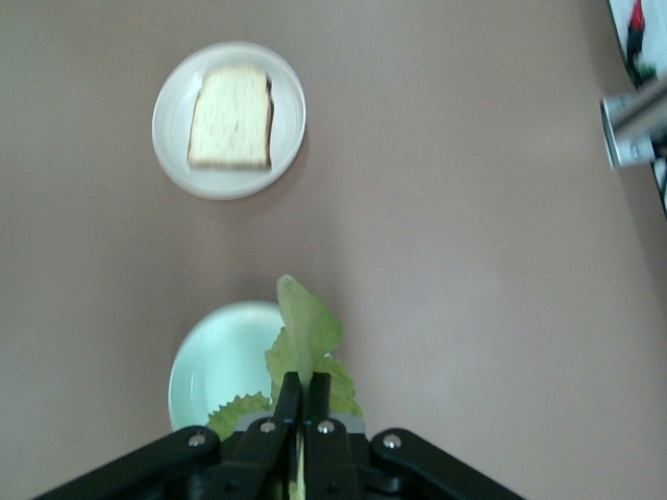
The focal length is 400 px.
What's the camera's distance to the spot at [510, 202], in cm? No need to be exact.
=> 48
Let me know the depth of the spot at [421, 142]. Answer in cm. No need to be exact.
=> 50
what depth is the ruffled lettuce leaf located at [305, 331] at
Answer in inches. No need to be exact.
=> 6
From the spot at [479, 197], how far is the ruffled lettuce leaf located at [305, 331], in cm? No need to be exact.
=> 39
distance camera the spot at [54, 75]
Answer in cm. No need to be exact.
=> 56
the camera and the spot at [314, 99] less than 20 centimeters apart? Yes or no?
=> No.
